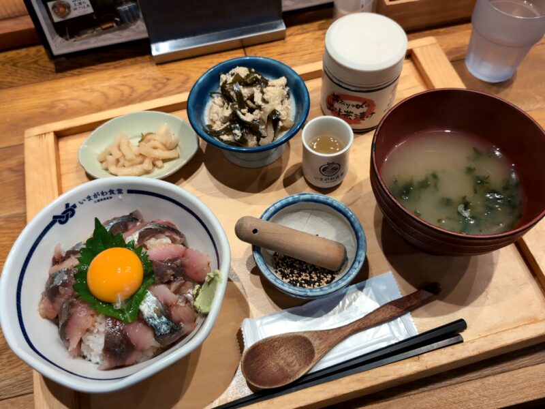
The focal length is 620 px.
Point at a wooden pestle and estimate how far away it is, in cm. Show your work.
Position in the image: (291, 242)
Opposite edges: (236, 224), (345, 260)
Apparent size = √((345 − 236)² + (260 − 224)²) = 115 px
Actual size ≈ 9.0 cm
Depth = focal length × actual size ÷ apparent size = 620 × 9.0 ÷ 115 = 48.5 cm
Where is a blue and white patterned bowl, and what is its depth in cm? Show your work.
Position in the image: (268, 71)
Opposite edges: (187, 108), (308, 108)
Apparent size = 308 − 187 = 121 px
Actual size ≈ 11.3 cm
Depth = focal length × actual size ÷ apparent size = 620 × 11.3 ÷ 121 = 57.9 cm
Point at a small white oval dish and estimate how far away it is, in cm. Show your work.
Position in the image: (134, 135)
Opposite edges: (80, 146), (195, 135)
Apparent size = √((195 − 80)² + (146 − 135)²) = 116 px
Actual size ≈ 11.1 cm
Depth = focal length × actual size ÷ apparent size = 620 × 11.1 ÷ 116 = 59.3 cm
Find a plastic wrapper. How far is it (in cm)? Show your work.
Position in the image: (338, 317)
Opposite edges: (242, 331), (409, 313)
Apparent size = √((409 − 242)² + (331 − 313)²) = 168 px
Actual size ≈ 13.7 cm
Depth = focal length × actual size ÷ apparent size = 620 × 13.7 ÷ 168 = 50.6 cm
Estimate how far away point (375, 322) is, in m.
0.489
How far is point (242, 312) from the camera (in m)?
0.510
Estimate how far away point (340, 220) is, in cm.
53.0
